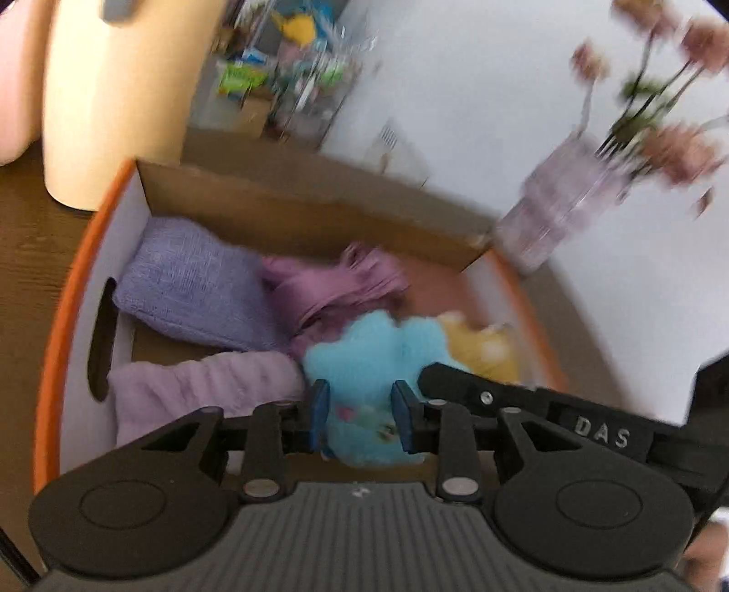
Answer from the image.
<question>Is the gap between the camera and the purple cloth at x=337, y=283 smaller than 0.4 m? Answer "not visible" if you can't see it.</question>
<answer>Yes.</answer>
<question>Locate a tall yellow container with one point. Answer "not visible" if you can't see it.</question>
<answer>x=123, y=91</answer>
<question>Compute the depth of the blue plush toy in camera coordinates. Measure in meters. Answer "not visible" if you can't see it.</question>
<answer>0.155</answer>
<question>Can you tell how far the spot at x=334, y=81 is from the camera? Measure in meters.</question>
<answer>1.507</answer>
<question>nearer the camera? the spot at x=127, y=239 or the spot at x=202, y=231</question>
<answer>spot at x=127, y=239</answer>
